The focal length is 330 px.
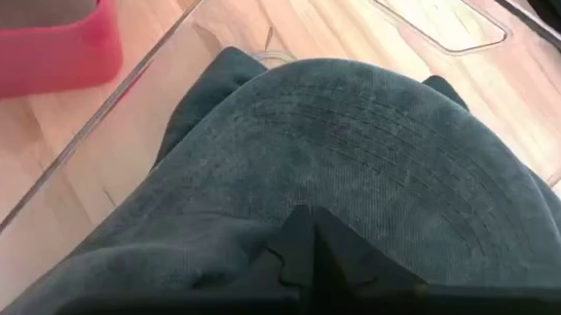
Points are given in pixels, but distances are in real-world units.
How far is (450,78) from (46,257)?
28.1 cm

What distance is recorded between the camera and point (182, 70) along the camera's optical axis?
0.204 m

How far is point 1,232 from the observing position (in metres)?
0.167

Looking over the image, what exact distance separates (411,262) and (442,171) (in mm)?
36

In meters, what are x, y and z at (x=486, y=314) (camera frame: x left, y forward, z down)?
(-0.022, 0.035, 0.017)

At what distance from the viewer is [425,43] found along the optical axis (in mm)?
248

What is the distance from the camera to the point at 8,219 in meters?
0.169

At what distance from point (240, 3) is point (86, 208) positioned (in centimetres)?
15.7

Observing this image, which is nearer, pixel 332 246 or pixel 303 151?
pixel 332 246

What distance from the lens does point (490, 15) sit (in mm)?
268

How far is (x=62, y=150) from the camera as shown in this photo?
181 millimetres

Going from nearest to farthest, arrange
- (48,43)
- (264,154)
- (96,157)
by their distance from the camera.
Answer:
(264,154) → (48,43) → (96,157)

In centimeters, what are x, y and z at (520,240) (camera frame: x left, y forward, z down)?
(-8.6, 11.7, 3.0)

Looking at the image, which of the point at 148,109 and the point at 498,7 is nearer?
the point at 148,109

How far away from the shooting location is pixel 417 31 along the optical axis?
24.8 centimetres

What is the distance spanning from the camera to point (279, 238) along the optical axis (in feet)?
0.258

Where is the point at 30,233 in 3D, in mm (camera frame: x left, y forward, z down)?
(130, 170, 39)

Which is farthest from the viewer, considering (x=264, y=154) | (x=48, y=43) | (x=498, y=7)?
(x=498, y=7)

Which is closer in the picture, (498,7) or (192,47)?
(192,47)

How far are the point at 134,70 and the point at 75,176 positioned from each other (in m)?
0.069

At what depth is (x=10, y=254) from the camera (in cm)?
16.6

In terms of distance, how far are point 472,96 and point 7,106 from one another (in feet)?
0.982
